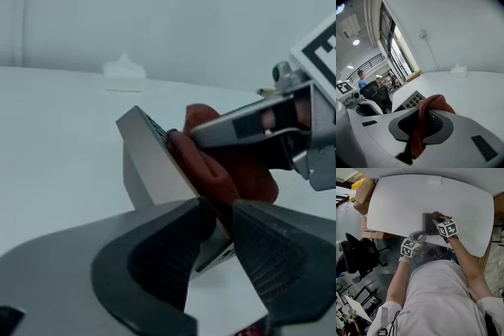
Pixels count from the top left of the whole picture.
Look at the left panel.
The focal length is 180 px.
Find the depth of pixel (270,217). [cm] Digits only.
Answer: 7.4
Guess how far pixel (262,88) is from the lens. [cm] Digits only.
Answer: 85.9
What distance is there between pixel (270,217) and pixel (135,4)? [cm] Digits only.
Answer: 63.2
